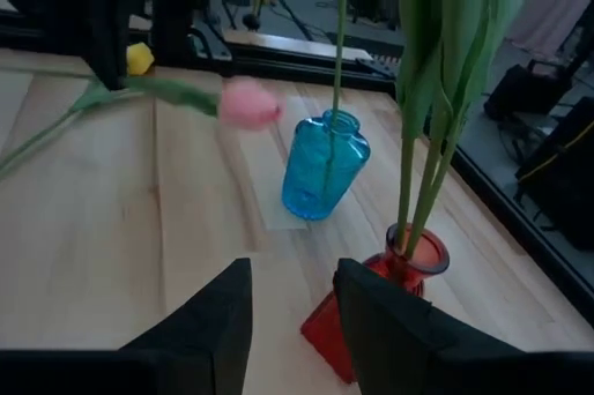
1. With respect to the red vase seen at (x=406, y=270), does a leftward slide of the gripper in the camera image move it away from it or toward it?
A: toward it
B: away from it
B: away from it
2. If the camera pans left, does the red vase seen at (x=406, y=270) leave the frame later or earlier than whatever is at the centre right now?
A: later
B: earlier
B: earlier
